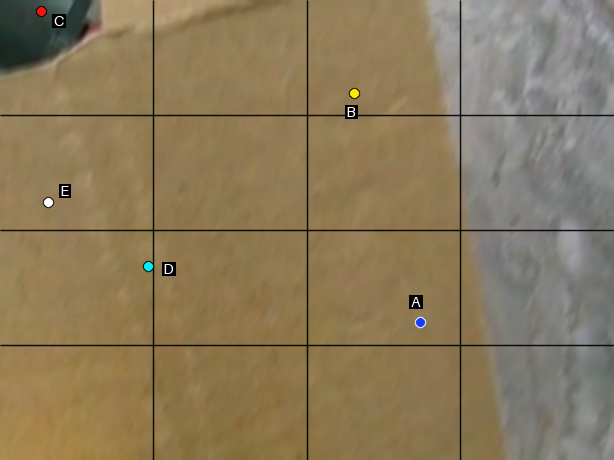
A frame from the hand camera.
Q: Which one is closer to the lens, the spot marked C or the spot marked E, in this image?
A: the spot marked E
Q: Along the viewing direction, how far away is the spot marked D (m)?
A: 0.083 m
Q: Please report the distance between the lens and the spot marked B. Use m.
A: 0.093 m
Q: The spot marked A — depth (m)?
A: 0.100 m
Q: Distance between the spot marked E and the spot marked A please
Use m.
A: 0.045 m
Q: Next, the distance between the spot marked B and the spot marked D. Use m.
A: 0.030 m
